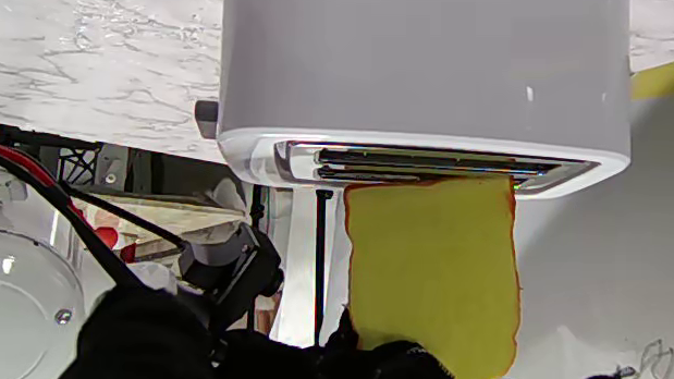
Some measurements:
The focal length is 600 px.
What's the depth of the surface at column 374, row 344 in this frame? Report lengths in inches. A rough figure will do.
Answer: 14 in
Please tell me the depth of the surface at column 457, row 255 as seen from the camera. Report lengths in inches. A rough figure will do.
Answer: 14 in
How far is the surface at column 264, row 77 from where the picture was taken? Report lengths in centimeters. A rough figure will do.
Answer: 28 cm
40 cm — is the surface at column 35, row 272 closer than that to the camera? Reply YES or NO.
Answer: YES
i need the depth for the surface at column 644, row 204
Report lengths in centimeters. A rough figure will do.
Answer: 77 cm
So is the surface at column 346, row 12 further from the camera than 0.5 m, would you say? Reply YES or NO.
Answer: NO
